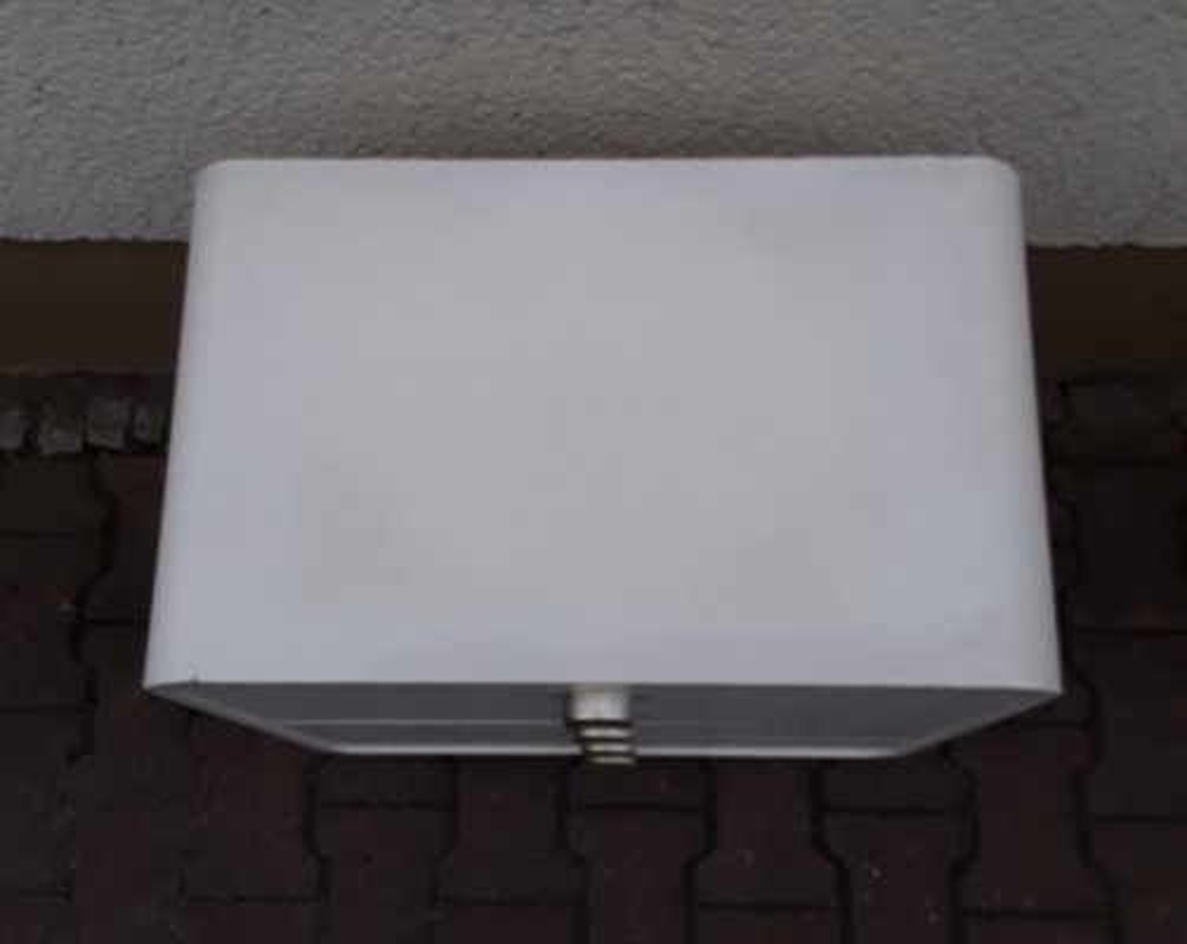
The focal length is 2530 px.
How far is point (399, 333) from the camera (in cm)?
208.9
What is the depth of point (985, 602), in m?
2.020
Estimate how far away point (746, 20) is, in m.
2.133
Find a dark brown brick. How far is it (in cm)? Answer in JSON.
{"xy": [1030, 822], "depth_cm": 257.4}
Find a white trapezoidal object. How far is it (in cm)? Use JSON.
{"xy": [607, 456], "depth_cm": 205.4}
